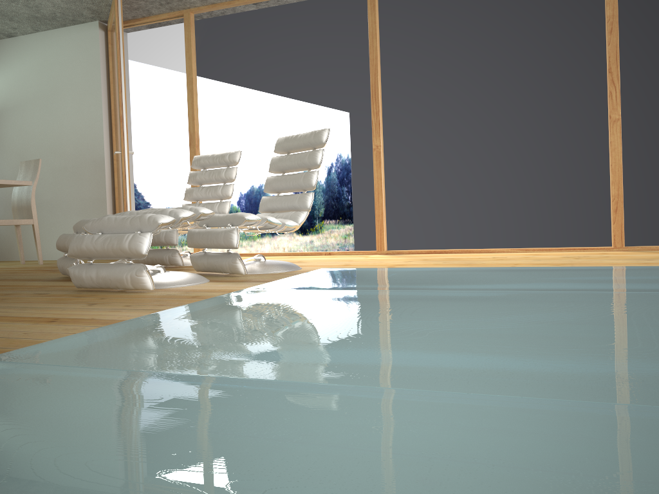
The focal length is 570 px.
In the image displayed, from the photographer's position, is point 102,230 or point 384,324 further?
point 102,230

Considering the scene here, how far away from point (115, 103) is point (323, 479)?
552 centimetres

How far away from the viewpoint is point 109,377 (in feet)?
4.15

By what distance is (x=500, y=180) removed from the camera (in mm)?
4669

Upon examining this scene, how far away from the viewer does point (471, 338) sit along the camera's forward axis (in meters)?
1.52

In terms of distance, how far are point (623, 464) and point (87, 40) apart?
20.7 ft

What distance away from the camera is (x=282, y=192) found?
164 inches

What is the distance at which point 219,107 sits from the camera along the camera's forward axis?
5.55 m

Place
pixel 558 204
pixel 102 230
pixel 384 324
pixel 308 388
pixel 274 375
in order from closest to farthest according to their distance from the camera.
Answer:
pixel 308 388 → pixel 274 375 → pixel 384 324 → pixel 102 230 → pixel 558 204

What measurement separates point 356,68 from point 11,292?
3.30 meters

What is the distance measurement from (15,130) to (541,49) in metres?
5.44

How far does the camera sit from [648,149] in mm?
4294

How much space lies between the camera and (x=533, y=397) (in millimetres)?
1025

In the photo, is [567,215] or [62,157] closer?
[567,215]

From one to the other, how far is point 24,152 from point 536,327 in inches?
242

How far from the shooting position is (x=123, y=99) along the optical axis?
5.14m

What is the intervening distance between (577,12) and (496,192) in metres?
1.51

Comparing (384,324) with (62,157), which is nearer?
(384,324)

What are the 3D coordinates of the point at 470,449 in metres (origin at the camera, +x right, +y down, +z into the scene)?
(0.20, 0.31, 0.81)

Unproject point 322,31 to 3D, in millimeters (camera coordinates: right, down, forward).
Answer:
(-61, -1798, 5160)

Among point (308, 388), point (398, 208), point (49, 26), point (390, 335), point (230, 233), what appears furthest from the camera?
point (49, 26)

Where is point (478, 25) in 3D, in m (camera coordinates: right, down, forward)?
(1.23, -1.68, 4.69)

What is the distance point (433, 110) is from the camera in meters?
4.84
